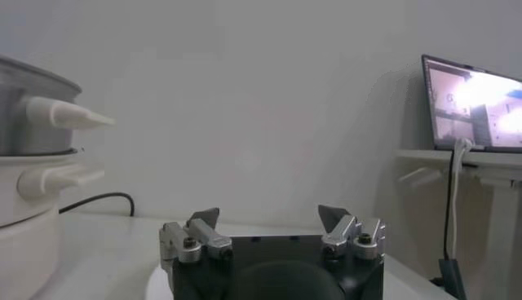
From this vantage point, how far off is the white handle @ (51, 112), in cm? Number only.
22.3

Ignore everything else; how wide is the white handle @ (51, 112), in cm? Number only.
2.2

